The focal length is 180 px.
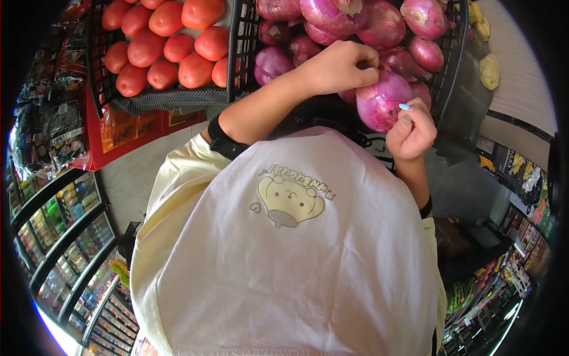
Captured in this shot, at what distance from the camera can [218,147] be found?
22.0cm

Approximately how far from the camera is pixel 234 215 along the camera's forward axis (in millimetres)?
146

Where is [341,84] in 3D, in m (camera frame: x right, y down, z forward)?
(0.063, -0.105, 0.176)

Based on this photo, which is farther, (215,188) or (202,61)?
(202,61)

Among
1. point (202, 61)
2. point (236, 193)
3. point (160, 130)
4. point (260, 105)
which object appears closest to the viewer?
point (236, 193)

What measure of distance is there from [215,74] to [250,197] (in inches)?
10.34

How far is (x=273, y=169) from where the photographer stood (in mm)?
171

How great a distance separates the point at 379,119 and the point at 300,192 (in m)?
0.145

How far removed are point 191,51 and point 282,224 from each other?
35.4 centimetres

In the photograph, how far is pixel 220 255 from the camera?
5.00 inches

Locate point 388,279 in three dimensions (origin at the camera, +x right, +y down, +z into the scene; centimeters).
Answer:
(9.6, 9.4, 13.0)

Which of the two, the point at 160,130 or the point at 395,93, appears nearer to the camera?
the point at 395,93

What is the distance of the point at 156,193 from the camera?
209 mm

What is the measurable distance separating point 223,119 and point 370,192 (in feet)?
0.647

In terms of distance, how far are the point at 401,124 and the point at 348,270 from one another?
0.153 metres

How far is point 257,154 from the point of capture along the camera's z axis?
7.31 inches

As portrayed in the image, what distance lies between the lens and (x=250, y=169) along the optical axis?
0.172m

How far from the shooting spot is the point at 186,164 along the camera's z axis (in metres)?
0.217

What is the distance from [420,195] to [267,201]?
23.9 cm

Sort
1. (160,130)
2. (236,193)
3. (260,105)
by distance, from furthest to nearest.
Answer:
(160,130)
(260,105)
(236,193)

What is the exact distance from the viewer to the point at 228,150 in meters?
0.226

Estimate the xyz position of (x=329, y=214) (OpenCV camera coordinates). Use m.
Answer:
(0.041, 0.033, 0.161)
